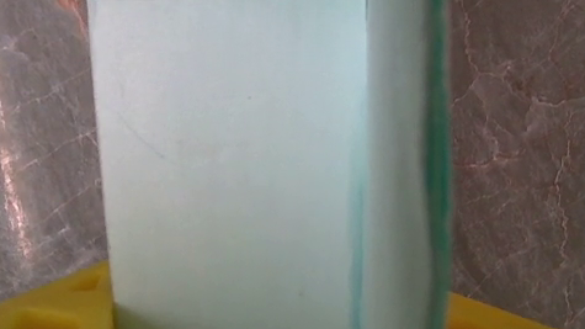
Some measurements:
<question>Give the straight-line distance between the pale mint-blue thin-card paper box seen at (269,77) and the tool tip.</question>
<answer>Roughly 4.9 cm.</answer>
